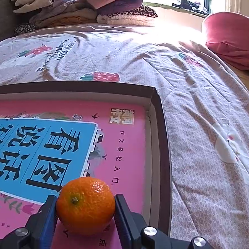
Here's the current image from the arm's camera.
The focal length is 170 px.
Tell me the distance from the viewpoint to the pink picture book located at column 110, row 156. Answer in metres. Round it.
0.17m.
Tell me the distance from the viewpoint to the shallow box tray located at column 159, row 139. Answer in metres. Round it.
0.17m.
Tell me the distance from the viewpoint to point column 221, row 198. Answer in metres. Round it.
0.14m.
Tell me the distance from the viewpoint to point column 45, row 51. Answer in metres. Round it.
0.43m.
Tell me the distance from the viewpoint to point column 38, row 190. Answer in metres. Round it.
0.13m.
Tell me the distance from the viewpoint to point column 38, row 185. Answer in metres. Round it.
0.13m.
